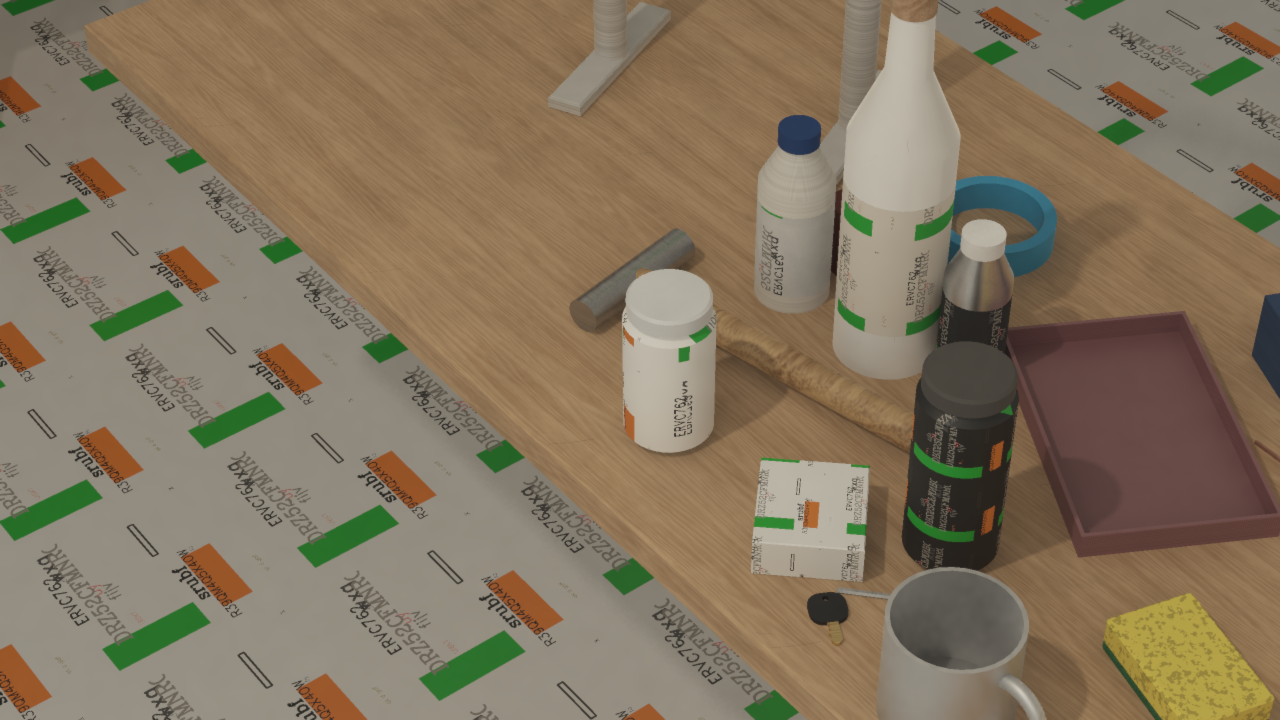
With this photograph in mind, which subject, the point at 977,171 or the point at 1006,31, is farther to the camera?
the point at 1006,31

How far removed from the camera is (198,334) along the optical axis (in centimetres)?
299.4

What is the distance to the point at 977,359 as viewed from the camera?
145.9cm

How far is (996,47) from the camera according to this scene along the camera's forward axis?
347.0 centimetres

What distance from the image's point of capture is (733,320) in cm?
168.6

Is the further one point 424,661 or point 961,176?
point 424,661

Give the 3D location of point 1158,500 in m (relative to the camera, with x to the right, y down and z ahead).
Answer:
(0.346, 0.094, 1.580)

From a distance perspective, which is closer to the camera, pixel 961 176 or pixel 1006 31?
pixel 961 176

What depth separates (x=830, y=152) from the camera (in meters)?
1.858

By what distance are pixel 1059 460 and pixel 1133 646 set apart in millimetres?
192

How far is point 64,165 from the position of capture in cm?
326.3

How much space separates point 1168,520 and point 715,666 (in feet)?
3.505

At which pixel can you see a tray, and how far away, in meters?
(1138, 435), 1.627 meters

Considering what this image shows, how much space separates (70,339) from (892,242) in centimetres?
165.2

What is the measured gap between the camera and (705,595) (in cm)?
152.3

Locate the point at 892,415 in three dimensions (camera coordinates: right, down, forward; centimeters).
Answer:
(17.2, 3.8, 161.1)

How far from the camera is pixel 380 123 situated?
1.911 meters

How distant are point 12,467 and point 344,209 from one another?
114.1 centimetres
